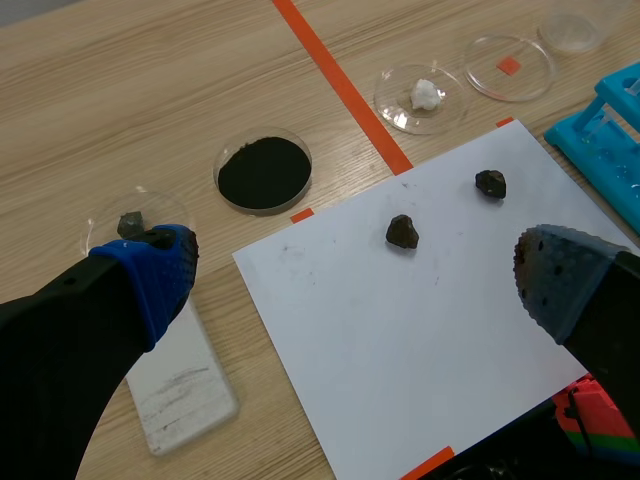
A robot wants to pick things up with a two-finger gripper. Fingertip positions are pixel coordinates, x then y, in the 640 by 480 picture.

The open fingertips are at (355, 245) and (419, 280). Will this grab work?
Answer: No

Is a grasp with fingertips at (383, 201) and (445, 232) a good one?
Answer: No

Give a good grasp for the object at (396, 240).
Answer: [[375, 226], [430, 246]]

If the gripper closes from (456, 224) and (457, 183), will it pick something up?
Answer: No

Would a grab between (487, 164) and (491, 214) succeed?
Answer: Yes

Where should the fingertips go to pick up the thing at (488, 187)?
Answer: [[472, 211], [502, 163]]

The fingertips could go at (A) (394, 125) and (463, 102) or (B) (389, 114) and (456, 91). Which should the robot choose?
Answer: B

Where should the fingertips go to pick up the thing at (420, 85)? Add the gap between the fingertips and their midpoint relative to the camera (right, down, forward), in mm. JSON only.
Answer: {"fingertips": [[399, 94], [450, 106]], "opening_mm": 51, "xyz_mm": [100, -145, 386]}

